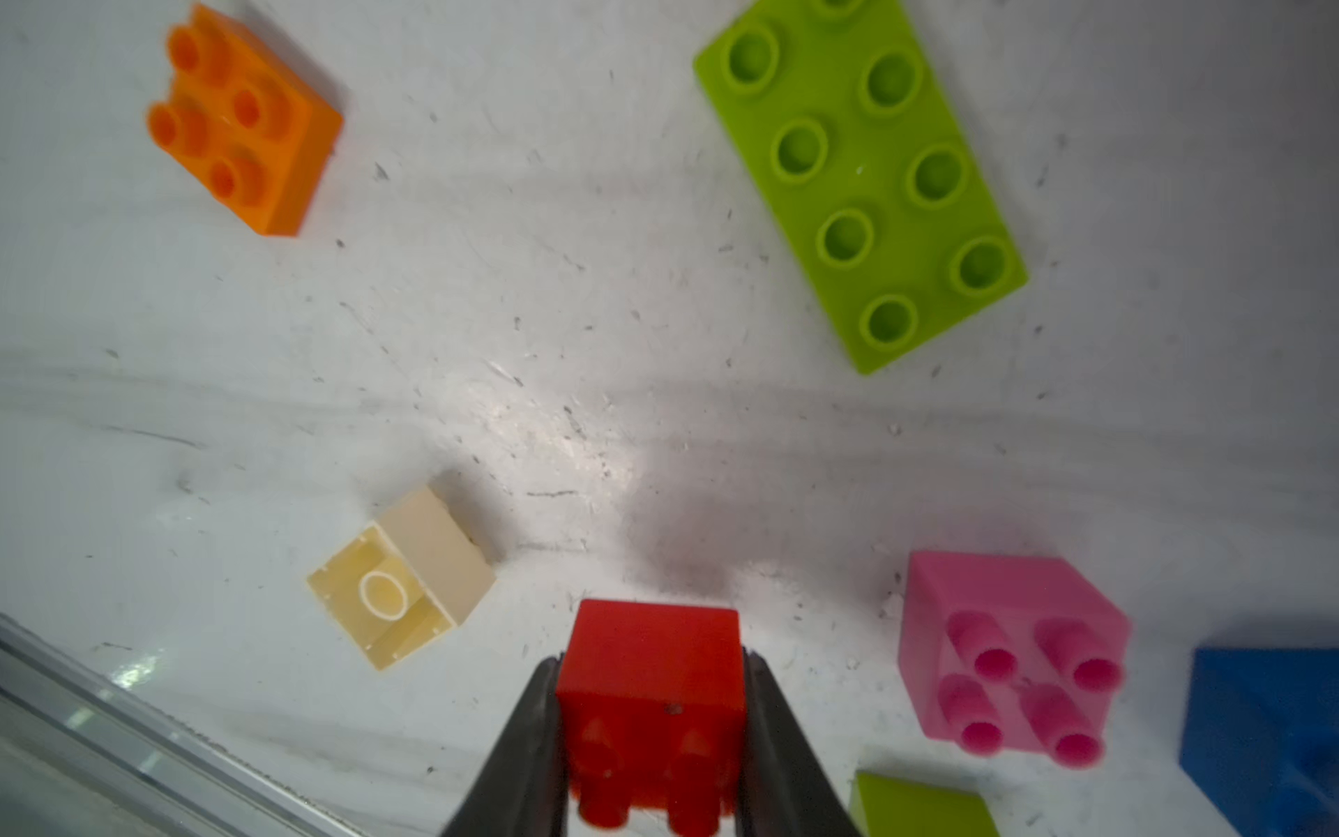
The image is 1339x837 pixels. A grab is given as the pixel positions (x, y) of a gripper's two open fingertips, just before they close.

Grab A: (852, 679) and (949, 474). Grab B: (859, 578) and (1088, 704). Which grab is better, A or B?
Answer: B

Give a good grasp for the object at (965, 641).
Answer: [[834, 619], [1144, 658]]

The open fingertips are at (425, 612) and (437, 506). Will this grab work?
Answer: No

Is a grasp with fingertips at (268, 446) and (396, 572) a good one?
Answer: No

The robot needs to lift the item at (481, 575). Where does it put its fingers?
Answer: [[332, 445], [501, 672]]

